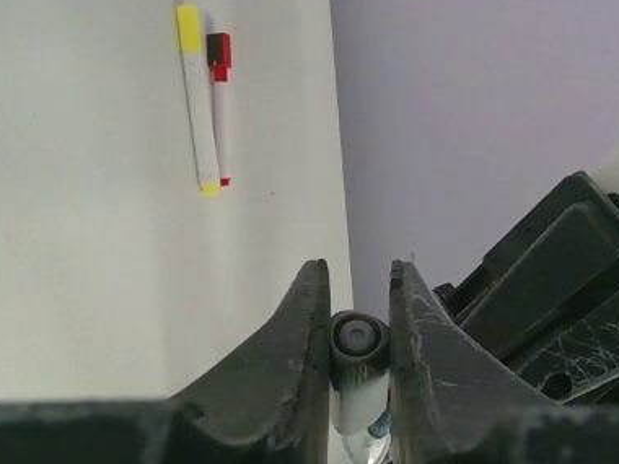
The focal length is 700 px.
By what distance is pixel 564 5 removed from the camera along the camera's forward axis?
0.669m

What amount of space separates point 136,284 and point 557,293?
0.840ft

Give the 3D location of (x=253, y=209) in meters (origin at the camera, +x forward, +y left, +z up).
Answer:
(0.533, 0.041, 0.018)

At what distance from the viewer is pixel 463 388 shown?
0.268 ft

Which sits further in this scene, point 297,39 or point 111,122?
point 297,39

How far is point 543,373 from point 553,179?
51.4 cm

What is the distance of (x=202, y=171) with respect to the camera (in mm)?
464

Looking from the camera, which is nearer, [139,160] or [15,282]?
[15,282]

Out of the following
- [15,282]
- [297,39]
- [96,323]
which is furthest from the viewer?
[297,39]

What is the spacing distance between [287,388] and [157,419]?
47 mm

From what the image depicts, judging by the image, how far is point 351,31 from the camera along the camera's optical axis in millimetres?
750

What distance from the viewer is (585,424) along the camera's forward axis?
33mm

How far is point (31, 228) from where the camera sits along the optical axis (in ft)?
1.090

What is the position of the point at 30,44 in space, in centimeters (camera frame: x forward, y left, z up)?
(33.6, 13.1, 8.9)

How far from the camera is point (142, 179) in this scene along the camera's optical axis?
0.410 m

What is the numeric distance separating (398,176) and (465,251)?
0.350 feet

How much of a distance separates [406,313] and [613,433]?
0.078m

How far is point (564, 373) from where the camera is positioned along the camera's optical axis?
0.211 m

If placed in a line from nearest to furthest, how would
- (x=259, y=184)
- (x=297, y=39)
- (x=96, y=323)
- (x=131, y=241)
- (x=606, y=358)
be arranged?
1. (x=606, y=358)
2. (x=96, y=323)
3. (x=131, y=241)
4. (x=259, y=184)
5. (x=297, y=39)

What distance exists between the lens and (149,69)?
1.381ft

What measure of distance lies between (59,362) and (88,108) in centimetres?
12.8

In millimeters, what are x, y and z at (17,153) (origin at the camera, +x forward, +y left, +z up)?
(326, 131, 36)
